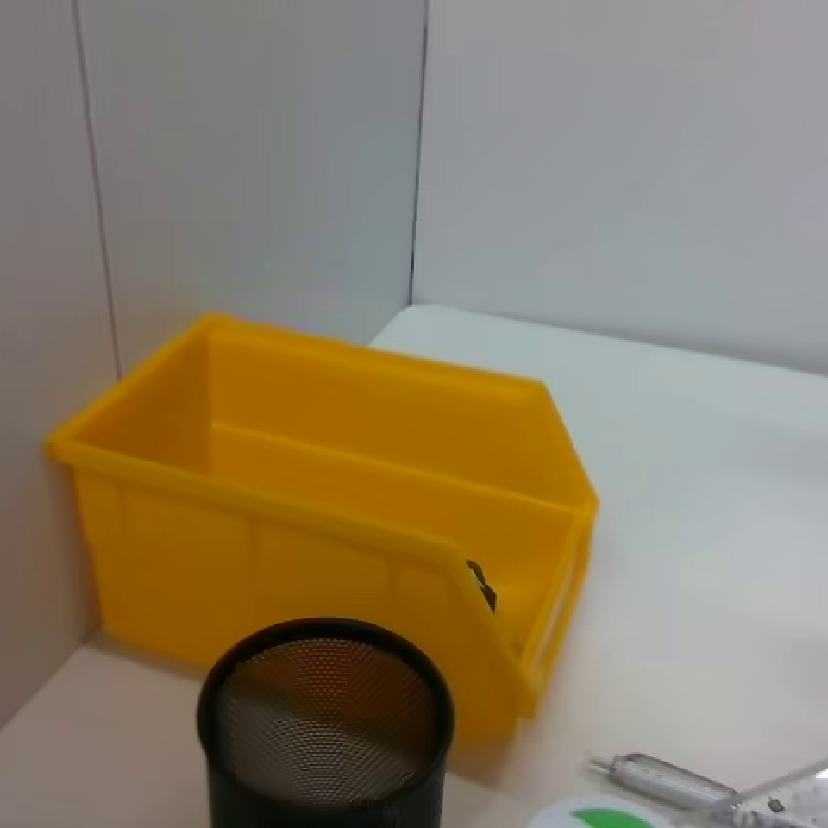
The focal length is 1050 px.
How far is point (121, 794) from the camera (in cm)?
43.7
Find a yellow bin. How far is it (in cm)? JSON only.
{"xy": [271, 475], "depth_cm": 56.7}
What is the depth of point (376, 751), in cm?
38.5
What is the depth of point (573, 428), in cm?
69.2
